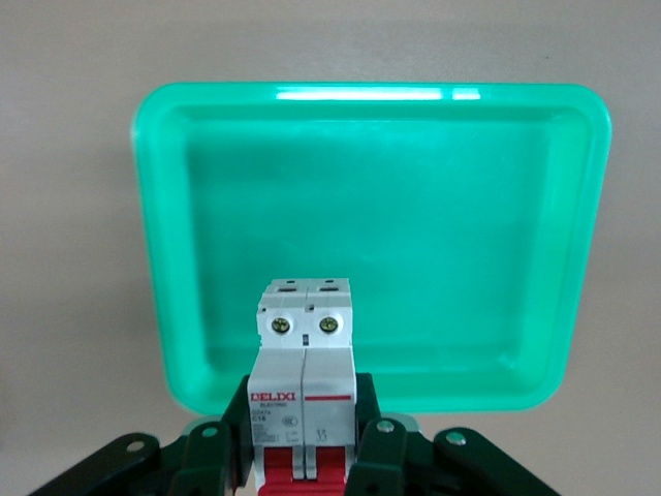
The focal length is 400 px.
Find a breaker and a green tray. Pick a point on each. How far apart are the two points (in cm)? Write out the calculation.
Breaker: at (302, 384), depth ≈ 13.3 cm
Green tray: at (448, 196), depth ≈ 31.1 cm
Gap in the image plane ≈ 13.2 cm
Depth gap = 31.1 - 13.3 = 17.8 cm
Total distance = √(gap in the image plane² + depth gap²) = √(13.2² + 17.8²) = 22.2 cm
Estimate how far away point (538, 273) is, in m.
0.324
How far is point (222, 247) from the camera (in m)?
0.321
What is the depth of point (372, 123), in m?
0.295
